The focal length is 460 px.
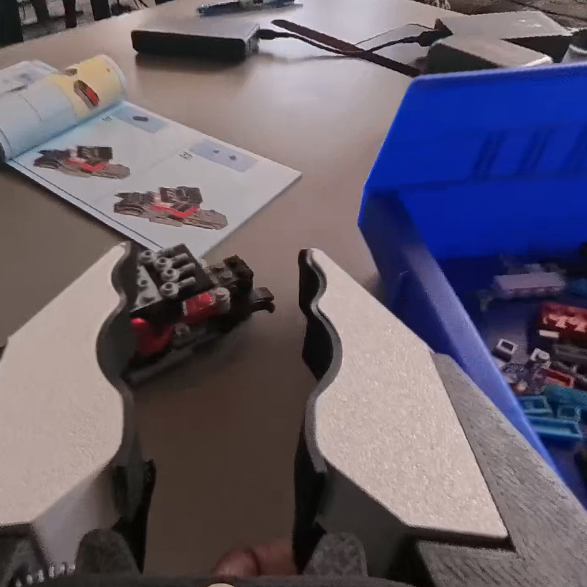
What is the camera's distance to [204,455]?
195 mm

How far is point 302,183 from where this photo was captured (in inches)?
13.17

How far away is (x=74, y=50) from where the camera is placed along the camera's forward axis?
1.597 ft

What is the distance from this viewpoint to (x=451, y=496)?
72mm

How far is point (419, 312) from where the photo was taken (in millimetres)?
201

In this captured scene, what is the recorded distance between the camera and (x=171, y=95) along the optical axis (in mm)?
422

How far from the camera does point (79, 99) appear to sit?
14.03 inches

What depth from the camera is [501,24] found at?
480 millimetres

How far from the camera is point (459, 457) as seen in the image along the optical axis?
0.078 m
